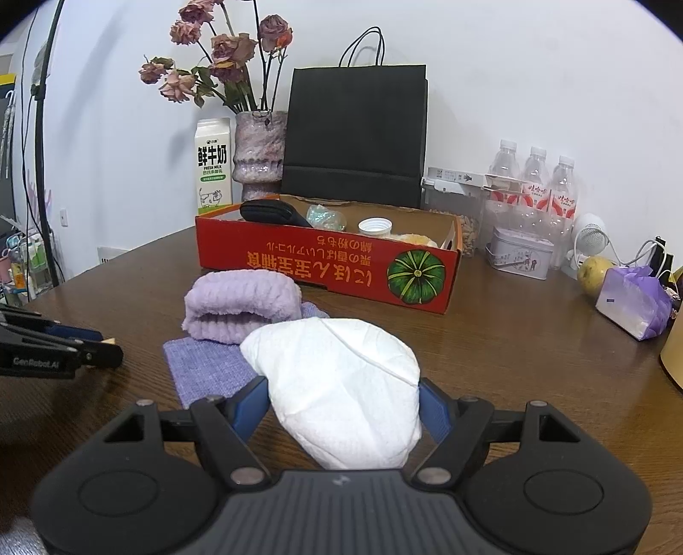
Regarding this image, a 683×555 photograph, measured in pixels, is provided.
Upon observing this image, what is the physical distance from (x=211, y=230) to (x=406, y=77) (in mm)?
386

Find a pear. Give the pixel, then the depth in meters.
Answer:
(595,268), 0.378 meters

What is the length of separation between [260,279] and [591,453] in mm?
234

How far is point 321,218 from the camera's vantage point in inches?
19.49

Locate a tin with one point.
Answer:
(520, 255)

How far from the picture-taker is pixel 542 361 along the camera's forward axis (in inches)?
9.85

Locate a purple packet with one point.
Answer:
[631,303]

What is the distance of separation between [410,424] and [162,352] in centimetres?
21.2

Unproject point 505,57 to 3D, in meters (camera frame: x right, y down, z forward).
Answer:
(0.316, -0.487, 0.409)

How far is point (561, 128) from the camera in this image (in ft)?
1.421

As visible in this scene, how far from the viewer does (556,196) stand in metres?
0.462

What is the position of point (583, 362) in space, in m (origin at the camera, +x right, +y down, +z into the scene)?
(0.242, 0.055, 0.249)

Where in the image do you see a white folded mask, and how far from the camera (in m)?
[341, 376], 0.137 m

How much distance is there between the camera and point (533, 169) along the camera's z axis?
0.481 meters

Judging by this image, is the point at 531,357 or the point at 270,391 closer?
the point at 270,391

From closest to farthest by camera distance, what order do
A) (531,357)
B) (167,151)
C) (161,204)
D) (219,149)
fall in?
(531,357) → (219,149) → (167,151) → (161,204)

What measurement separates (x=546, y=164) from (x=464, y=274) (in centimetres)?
31.4

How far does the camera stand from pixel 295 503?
0.048 meters

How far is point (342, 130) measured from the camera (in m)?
0.488

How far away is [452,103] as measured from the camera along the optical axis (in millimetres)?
496

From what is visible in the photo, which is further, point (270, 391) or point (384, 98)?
point (384, 98)
